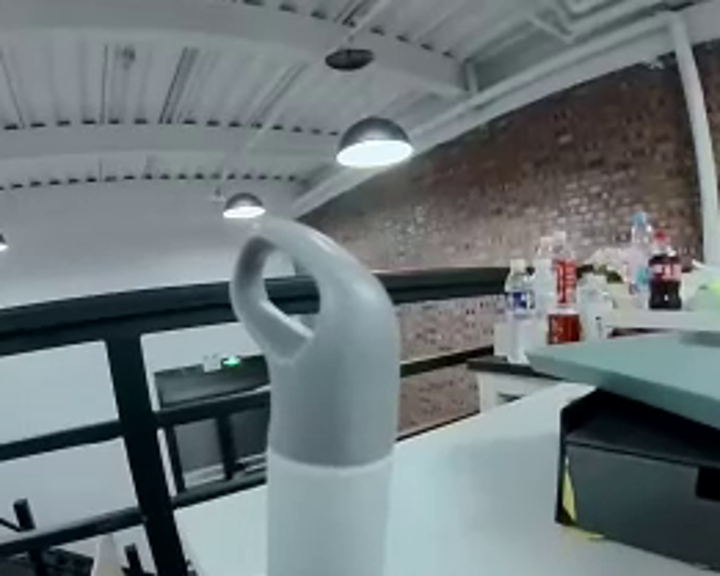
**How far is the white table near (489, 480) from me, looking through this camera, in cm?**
31.3 cm

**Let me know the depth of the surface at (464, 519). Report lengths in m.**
0.258 m

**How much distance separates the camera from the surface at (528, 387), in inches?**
33.1 in

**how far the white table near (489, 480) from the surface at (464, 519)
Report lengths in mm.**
65 mm

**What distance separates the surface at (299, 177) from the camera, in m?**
6.520 m

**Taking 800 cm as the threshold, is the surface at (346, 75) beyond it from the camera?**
nope

